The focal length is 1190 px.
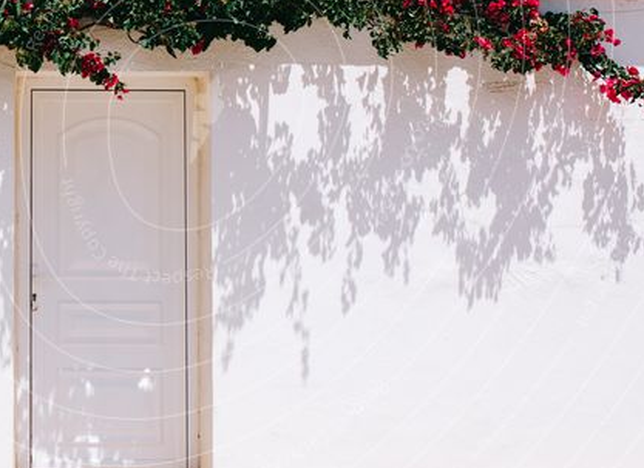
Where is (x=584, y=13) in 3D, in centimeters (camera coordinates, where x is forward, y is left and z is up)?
(641, -138, 117)

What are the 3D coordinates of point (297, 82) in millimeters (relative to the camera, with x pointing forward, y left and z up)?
(6278, 128, 796)

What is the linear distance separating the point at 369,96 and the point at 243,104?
2.20 feet

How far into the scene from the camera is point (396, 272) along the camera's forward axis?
253 inches

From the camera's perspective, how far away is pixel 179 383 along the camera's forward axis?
6728mm

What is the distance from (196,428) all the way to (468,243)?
1.83 meters

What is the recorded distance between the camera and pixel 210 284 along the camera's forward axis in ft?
20.7

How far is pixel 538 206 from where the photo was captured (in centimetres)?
652

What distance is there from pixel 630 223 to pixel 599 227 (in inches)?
6.7

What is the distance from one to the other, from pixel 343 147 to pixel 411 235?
59 centimetres

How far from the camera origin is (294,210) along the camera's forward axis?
249 inches

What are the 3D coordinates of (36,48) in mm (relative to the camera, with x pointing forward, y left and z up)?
(5852, 1428, 926)

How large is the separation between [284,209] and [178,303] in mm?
881

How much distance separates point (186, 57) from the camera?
624cm

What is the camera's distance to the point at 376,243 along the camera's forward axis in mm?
6400

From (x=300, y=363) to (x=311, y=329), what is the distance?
0.19 m

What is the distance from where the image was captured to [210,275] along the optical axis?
6310mm

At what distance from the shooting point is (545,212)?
652 cm
